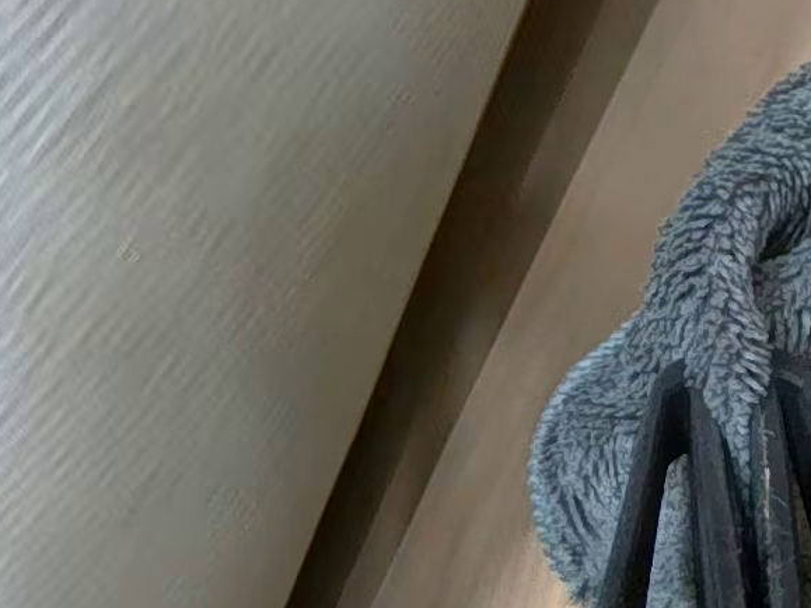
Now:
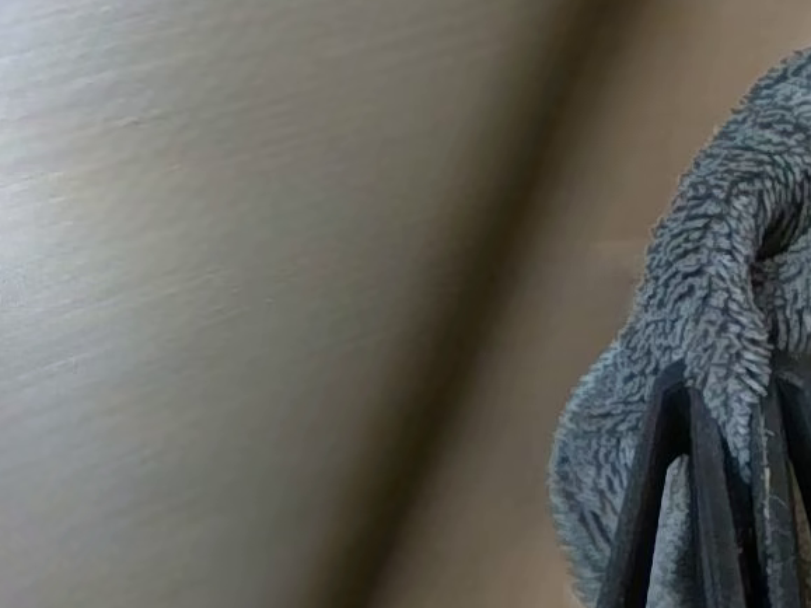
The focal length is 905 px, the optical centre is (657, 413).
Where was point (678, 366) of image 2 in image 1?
on the gripper
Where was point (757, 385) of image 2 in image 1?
on the gripper
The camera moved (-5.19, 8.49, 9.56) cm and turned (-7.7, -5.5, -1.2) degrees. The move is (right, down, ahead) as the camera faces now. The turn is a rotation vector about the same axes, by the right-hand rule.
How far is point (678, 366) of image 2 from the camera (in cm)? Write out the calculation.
Match in image 1: it moves with the camera, so can't triangulate
Depth ≈ 11.2 cm
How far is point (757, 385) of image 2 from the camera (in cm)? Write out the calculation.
Match in image 1: it moves with the camera, so can't triangulate
Depth ≈ 10.7 cm
